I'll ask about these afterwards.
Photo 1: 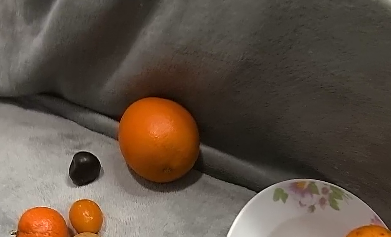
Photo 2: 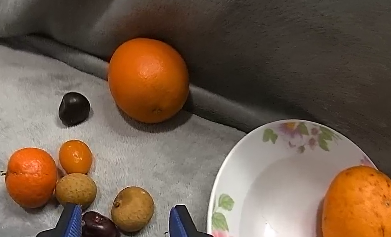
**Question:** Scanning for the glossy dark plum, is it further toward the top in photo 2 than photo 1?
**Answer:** Yes

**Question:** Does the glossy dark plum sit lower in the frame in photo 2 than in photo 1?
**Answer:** No

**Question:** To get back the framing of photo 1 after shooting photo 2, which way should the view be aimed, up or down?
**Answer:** Up

